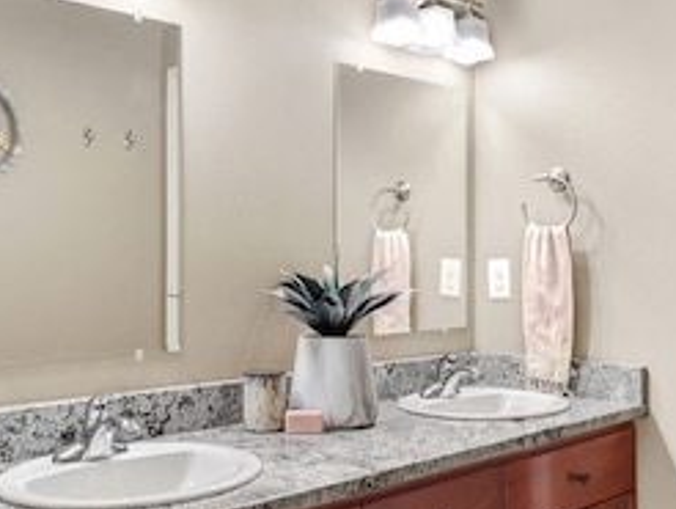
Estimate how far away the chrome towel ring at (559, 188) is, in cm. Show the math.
Edge pixels: (538, 173), (575, 225)
Physical size ≈ 18.7 cm
Size in pixels = √((575 − 538)² + (225 − 173)²) = 64 px
Focal length ≈ 870 px
Depth = focal length × physical size / size in pixels = 870 × 18.7 / 64 = 254.2 cm
